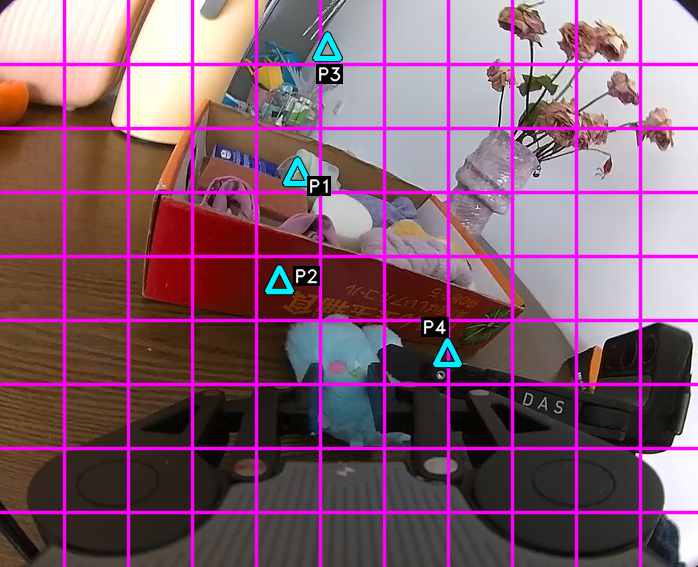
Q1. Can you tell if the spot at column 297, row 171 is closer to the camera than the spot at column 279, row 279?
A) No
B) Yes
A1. A)

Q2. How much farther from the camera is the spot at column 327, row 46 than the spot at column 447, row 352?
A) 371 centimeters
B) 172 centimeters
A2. B)

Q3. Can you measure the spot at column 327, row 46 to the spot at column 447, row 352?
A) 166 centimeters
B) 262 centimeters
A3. B)

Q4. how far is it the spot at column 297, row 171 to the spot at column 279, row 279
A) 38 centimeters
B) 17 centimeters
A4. B)

